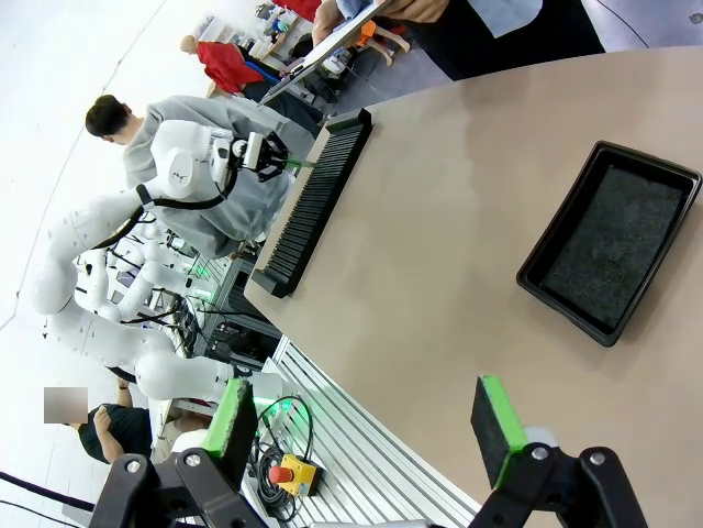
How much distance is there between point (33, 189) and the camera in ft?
11.501

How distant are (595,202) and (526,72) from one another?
0.986 feet

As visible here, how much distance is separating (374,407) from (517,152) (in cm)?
40.8

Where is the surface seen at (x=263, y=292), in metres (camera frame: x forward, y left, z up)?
(1.024, 0.235, -0.053)

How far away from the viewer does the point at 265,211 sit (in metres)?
1.667

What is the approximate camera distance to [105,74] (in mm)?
3594

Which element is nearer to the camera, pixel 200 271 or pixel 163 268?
pixel 163 268

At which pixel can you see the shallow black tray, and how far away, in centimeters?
(555,220), 38.0 centimeters

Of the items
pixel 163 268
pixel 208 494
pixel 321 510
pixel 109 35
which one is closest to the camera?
pixel 208 494

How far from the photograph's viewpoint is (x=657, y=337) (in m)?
0.272

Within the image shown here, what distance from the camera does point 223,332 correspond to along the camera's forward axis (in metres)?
2.500

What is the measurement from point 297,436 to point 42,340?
455.3 centimetres

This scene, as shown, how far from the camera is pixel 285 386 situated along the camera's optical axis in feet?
3.369

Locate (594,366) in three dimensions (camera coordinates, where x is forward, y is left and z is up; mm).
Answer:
(313, -225, -88)

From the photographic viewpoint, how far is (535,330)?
1.262ft

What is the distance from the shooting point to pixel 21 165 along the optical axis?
10.982ft

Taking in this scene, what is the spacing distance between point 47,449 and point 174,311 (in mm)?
2328

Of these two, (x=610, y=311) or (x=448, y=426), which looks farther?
(x=448, y=426)

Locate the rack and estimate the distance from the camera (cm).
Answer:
(313, 198), 94.5 cm
